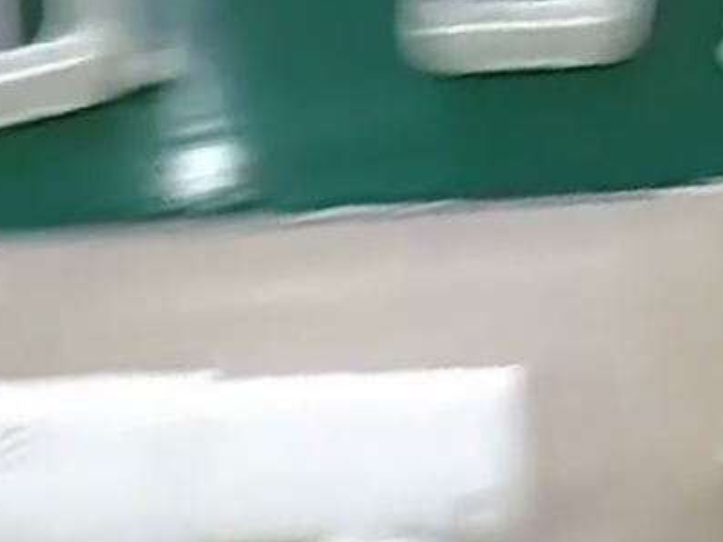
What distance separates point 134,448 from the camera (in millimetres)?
470

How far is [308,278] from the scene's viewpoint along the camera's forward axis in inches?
19.65

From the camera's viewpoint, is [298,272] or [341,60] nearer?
[298,272]

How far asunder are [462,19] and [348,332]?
162 mm

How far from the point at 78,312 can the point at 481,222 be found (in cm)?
13.6

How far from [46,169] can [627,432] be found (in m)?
0.26

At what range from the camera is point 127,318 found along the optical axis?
497 mm

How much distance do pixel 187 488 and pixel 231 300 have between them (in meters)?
0.07

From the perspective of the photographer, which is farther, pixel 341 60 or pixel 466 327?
pixel 341 60

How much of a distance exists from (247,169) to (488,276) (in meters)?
0.15

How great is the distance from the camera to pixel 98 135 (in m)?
0.60

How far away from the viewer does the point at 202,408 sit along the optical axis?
473mm

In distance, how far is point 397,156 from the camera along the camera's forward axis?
0.59m

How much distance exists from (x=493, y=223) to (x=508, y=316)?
33 mm

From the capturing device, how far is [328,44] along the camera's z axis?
590 millimetres

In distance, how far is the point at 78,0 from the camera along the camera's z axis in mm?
604

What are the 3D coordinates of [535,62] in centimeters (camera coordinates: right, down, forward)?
(7.1, -8.5, 59.0)

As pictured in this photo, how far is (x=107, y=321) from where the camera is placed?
1.631 ft

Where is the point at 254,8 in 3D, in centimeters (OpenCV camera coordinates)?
(-4.2, -10.7, 60.0)

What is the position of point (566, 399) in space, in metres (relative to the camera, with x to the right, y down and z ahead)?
(0.066, 0.042, 0.468)
